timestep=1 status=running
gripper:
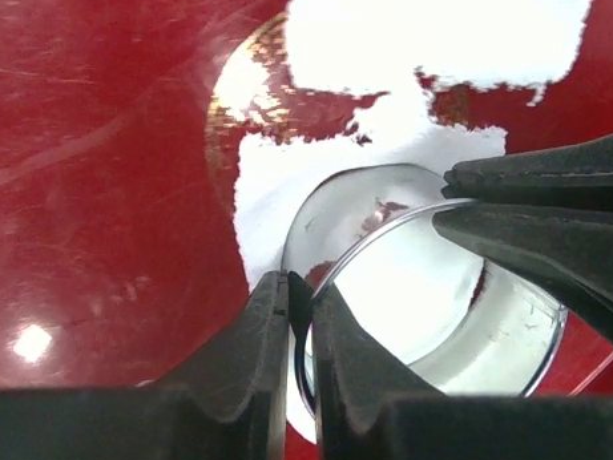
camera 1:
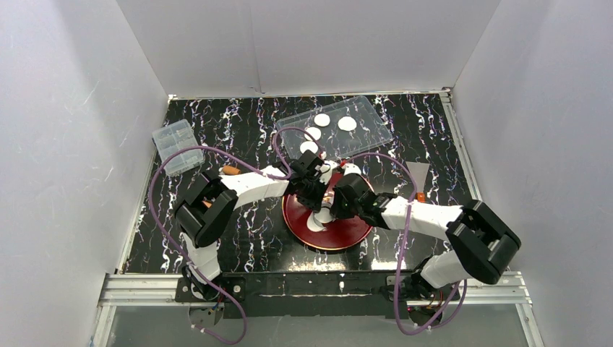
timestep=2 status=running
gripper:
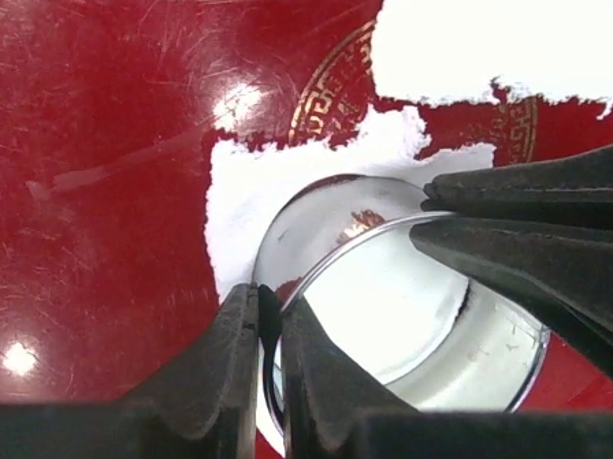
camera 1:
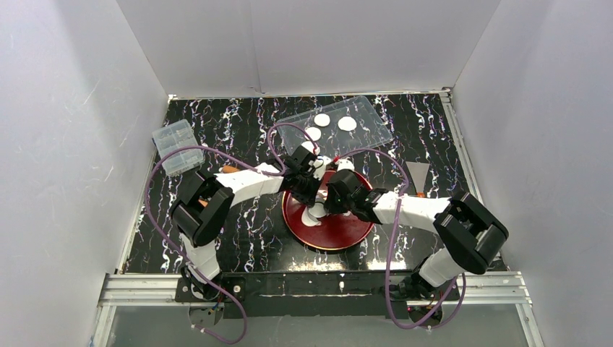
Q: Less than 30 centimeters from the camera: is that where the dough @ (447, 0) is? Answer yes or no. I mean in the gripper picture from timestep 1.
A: yes
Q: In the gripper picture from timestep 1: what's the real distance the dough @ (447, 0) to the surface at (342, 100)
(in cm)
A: 3.4 centimeters
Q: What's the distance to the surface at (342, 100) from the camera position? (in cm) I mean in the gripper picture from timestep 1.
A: 14.0 centimeters
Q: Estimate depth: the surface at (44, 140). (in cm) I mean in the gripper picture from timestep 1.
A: 12.5 centimeters
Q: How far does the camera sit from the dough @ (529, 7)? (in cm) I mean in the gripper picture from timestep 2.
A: 14.4 centimeters
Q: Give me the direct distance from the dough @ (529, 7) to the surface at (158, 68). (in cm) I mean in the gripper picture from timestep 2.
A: 9.0 centimeters
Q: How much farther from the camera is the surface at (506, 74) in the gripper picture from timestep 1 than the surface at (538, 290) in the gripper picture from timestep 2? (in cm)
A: 3.1 centimeters
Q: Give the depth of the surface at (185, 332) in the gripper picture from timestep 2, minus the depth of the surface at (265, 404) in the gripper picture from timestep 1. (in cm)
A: 8.5 centimeters
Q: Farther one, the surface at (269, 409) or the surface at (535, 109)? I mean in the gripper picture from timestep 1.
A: the surface at (535, 109)
